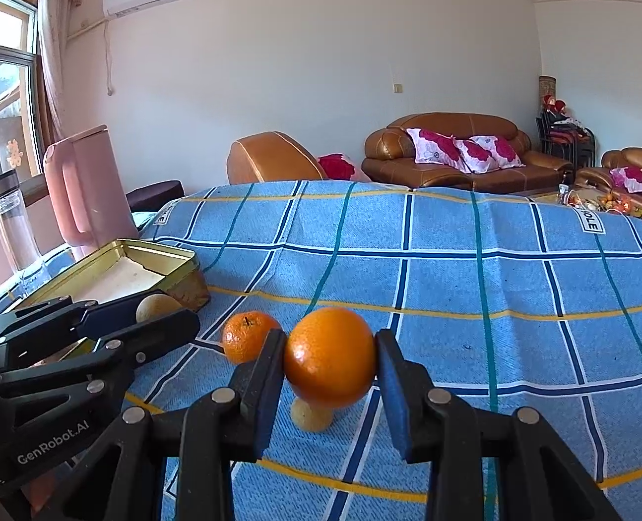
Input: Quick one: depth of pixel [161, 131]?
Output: 2.043 m
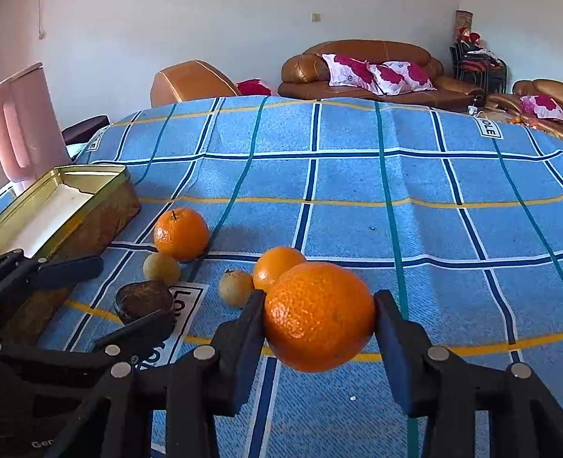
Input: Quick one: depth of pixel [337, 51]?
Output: 2.295 m
